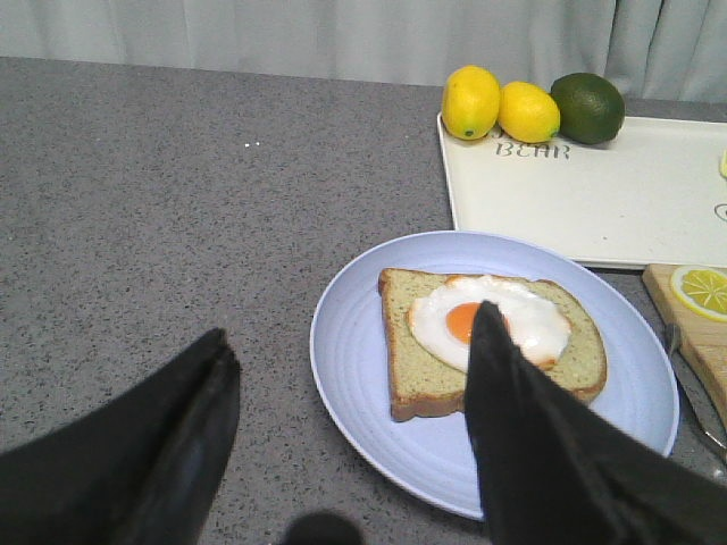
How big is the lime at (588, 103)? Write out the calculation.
Physical size: about 7.7 cm
Opposite edges: (581, 72), (598, 142)
Size in the image = sqrt((598 - 581)^2 + (142 - 72)^2) = 72 px
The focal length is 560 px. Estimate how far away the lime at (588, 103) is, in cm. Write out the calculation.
Depth = focal length * physical size / size in the image = 560 * 7.7 / 72 = 59.9 cm
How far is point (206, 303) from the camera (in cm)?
40.6
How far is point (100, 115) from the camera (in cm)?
60.9
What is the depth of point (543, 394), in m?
0.090
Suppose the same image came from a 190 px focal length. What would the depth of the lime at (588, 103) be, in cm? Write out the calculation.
Depth = focal length * physical size / size in the image = 190 * 7.7 / 72 = 20.3 cm
